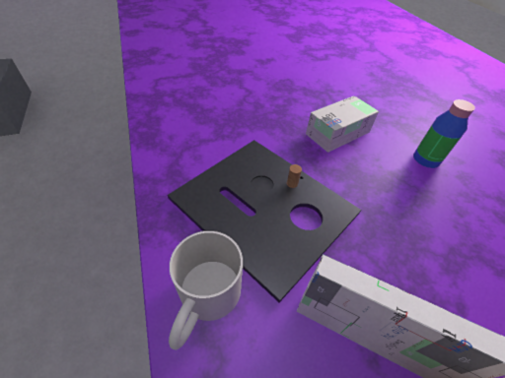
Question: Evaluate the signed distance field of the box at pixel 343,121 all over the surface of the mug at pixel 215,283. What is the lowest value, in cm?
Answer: About 28 centimetres.

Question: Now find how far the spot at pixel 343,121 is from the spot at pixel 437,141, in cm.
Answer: About 15 centimetres.

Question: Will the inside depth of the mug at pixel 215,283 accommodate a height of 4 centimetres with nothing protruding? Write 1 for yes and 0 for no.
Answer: 1

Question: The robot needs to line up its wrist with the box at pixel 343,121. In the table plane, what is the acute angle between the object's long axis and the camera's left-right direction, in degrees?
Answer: About 34 deg.

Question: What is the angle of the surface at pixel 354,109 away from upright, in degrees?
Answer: About 90 deg.

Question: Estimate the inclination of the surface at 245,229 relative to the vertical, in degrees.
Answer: About 90 deg.

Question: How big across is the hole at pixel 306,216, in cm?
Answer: About 5 centimetres.

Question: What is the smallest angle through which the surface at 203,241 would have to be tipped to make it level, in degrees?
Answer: About 90 deg.

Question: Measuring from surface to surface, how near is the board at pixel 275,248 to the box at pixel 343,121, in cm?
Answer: About 8 centimetres.

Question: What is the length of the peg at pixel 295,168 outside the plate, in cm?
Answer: About 3 centimetres.

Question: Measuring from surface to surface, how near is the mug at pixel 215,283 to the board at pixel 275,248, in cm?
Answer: About 1 centimetre.

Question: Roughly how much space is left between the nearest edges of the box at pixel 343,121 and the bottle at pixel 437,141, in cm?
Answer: About 9 centimetres.

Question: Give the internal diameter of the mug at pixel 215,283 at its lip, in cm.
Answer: About 7 centimetres.

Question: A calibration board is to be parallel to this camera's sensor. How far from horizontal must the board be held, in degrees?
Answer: About 41 deg.

